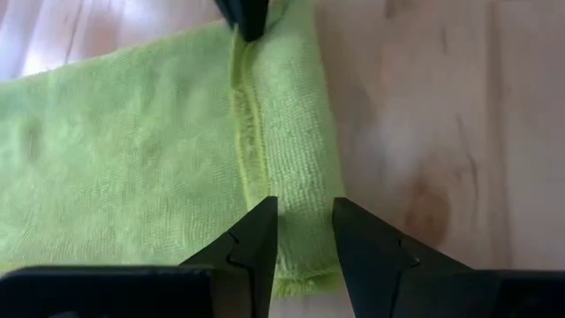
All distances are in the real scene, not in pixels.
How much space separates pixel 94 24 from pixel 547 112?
25.0cm

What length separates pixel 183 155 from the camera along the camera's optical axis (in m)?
0.146

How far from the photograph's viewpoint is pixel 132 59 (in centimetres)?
16.4

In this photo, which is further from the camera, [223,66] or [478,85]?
[223,66]

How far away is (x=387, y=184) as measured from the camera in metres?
0.116

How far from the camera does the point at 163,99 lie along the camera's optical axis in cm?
15.6

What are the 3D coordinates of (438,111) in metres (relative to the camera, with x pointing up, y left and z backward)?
(0.020, -0.063, -0.116)

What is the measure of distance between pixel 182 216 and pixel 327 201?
0.241 ft

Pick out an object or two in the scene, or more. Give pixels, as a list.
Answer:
- folded band (300,177)
- narrow band (291,132)

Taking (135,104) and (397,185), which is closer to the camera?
(397,185)

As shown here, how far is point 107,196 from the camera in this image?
0.503 feet

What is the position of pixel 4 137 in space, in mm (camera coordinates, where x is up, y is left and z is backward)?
(15, 176, -178)

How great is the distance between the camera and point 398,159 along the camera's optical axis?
116 millimetres

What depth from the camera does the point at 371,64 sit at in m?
0.128

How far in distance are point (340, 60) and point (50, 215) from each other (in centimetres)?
17.8

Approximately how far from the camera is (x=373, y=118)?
123 mm

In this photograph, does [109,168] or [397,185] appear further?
[109,168]

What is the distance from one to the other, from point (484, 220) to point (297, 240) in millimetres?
69
